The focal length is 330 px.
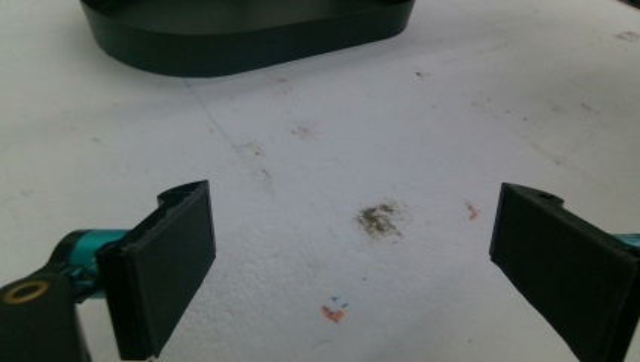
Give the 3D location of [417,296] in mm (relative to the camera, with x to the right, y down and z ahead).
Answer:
(43, 51, 145)

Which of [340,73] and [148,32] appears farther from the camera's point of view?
[340,73]

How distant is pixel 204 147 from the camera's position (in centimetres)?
18.4

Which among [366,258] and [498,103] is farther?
[498,103]

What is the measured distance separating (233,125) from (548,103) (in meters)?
0.256

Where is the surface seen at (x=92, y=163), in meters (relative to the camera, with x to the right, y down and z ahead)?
(-0.116, -0.009, 0.165)

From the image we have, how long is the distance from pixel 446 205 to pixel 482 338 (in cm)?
6.9

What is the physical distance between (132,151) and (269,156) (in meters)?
0.073

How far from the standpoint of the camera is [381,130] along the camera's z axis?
216 millimetres

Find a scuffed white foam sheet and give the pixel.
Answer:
[421,136]

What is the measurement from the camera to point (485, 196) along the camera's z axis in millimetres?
191

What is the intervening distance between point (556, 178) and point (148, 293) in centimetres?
23.8

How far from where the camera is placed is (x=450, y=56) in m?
0.301

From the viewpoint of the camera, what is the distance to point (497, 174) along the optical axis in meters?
0.205

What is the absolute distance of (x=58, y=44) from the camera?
0.742 ft

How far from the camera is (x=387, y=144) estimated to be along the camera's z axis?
0.208m

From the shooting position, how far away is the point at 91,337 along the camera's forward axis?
105 millimetres

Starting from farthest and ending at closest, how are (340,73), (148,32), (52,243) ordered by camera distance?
1. (340,73)
2. (148,32)
3. (52,243)
